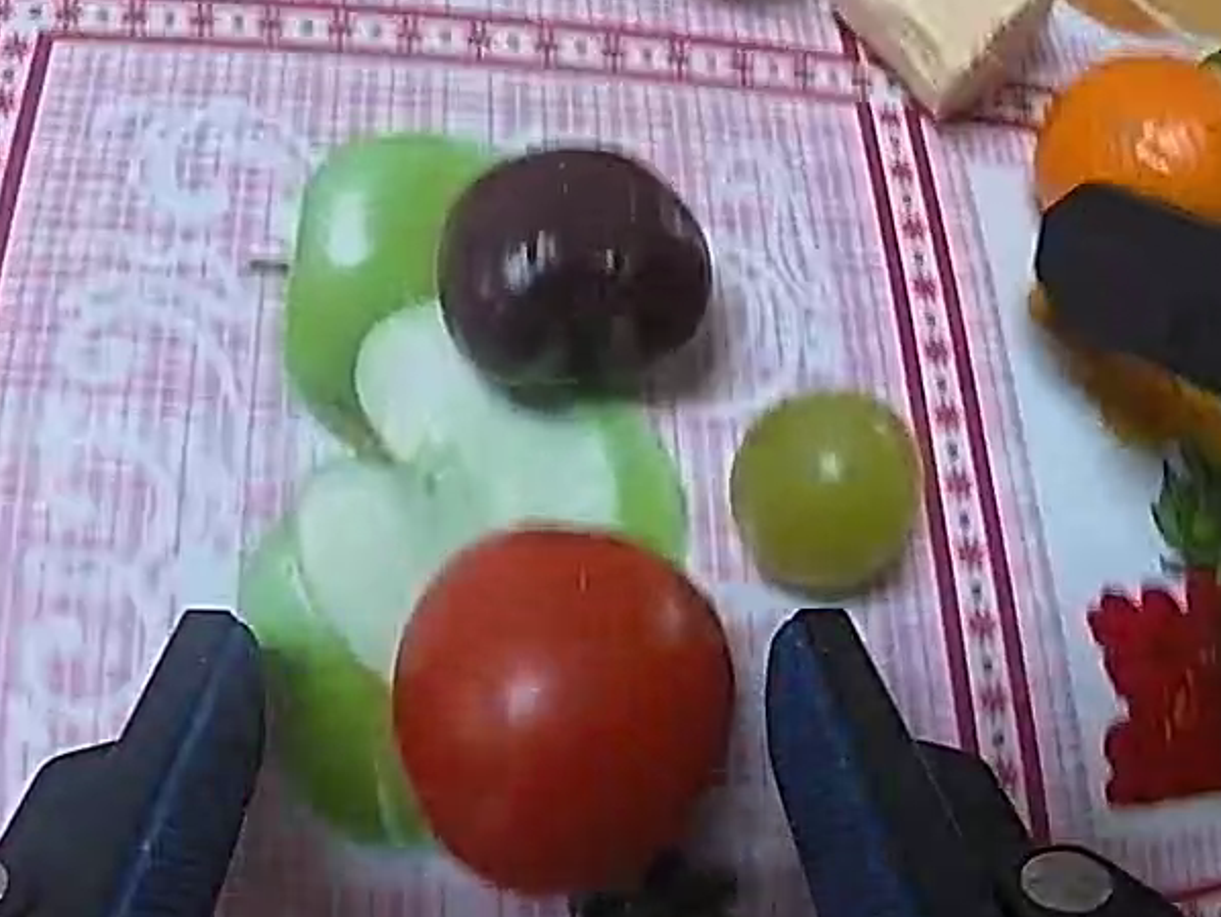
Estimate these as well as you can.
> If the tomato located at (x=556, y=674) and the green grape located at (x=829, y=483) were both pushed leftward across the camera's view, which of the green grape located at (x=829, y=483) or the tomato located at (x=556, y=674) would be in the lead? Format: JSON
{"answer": "the tomato"}
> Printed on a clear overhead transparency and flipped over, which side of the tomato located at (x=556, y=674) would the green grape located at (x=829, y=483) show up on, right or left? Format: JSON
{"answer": "left"}
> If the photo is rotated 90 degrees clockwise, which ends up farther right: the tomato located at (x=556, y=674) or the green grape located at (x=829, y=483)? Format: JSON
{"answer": "the green grape"}
